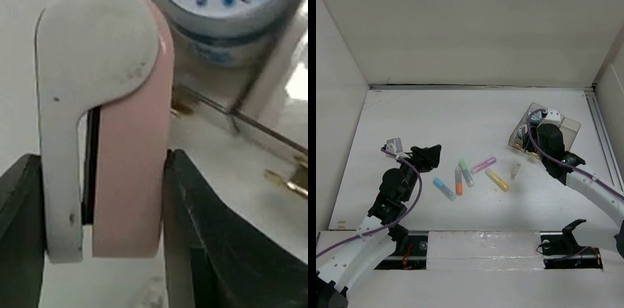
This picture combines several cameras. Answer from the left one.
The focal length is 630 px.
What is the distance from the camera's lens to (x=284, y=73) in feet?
1.016

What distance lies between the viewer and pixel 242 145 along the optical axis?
0.311 meters

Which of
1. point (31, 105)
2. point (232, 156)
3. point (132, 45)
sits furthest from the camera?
point (31, 105)

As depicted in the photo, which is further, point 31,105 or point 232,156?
point 31,105

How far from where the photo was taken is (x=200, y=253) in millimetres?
88

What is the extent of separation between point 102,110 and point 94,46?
0.55 inches

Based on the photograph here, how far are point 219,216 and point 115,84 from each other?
4.3cm

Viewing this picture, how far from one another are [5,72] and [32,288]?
250mm

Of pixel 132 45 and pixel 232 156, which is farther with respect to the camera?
pixel 232 156

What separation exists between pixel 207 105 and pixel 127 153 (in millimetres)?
172

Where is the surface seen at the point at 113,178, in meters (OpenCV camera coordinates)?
(-0.009, 0.005, 0.141)

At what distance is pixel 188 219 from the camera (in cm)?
10.3

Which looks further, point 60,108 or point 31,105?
point 31,105

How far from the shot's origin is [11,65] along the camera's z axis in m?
0.339

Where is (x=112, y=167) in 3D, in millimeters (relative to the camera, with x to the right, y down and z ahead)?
(-9, 3, 140)

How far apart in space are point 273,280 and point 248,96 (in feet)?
0.784

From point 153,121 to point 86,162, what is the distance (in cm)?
1.8

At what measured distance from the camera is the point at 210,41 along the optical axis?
26.9 cm

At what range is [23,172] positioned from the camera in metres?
0.129

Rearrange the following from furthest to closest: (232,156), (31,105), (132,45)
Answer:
(31,105) → (232,156) → (132,45)

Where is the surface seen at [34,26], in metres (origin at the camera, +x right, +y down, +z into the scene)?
(-0.066, -0.071, 0.340)

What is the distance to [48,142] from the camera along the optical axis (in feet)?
0.441

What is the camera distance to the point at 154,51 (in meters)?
0.133
